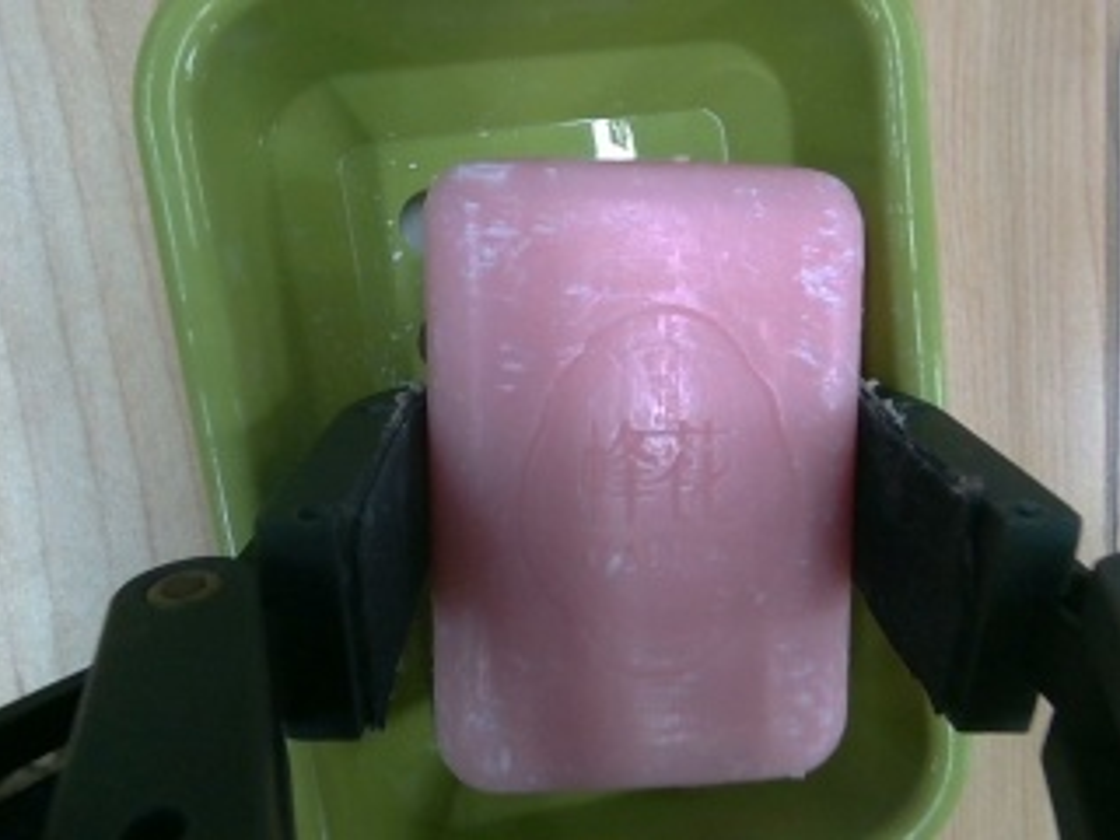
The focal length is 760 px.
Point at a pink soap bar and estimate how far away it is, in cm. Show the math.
Location: (645, 285)
Edges: (644, 166), (644, 785)
Apparent size = 785 - 166 = 619 px
Real size ~ 6.3 cm
Distance = focal length * real size / apparent size = 760 * 6.3 / 619 = 7.7 cm
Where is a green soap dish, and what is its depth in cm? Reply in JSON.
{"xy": [316, 99], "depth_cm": 9.8}
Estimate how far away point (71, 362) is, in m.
0.116
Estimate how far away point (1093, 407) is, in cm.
14.4
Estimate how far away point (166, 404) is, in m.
0.119
